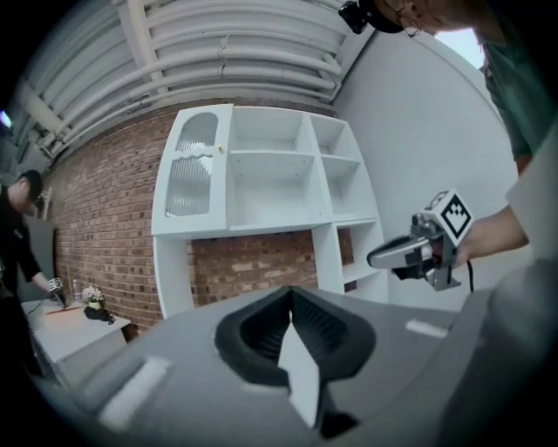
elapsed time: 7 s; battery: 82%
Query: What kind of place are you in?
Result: An indoor room with exposed ceiling pipes
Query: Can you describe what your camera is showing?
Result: A fisheye view shows a white shelving unit with a glass-panelled door against a brick wall, a black gripper in front of a grey surface, and a person at each side, the one on the right holding a gripper device with a black-and-white marker.
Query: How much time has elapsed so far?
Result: So far, 7 seconds have elapsed.
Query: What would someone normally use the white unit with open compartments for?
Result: It is normally used for storing or displaying things.
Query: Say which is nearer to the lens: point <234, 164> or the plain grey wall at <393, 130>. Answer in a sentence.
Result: Of the two, point <234, 164> and the plain grey wall at <393, 130>, the one nearest the camera is point <234, 164>.
